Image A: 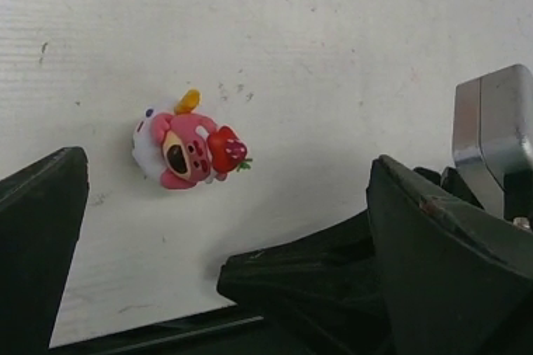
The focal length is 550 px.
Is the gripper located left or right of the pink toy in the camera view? right
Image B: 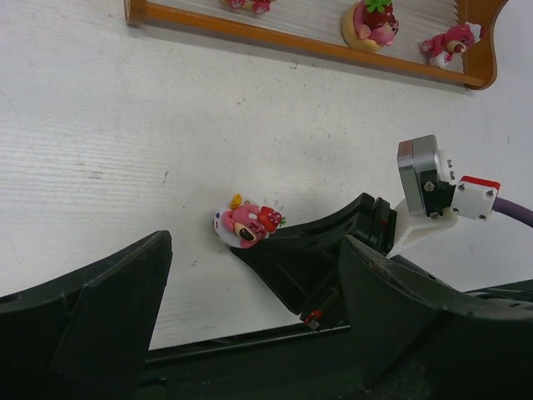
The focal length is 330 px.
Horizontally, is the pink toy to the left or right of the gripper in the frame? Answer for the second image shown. right
